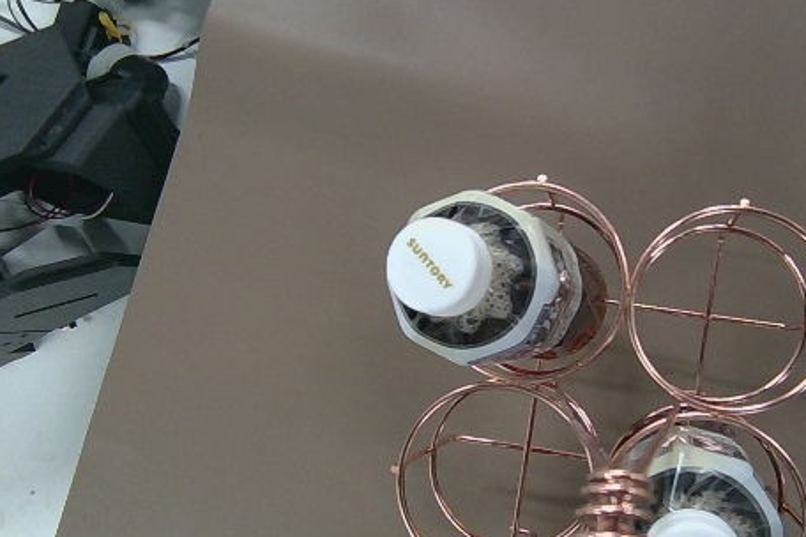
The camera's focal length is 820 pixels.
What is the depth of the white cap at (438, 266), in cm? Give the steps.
Actual size: about 3.6 cm
Opposite edges: (387, 266), (490, 266)
Size in the image = 490 - 387 = 103 px
Distance = focal length * actual size / size in the image = 820 * 3.6 / 103 = 28.7 cm
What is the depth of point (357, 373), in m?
0.521
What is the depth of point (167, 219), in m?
0.532
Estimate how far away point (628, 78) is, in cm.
50.5
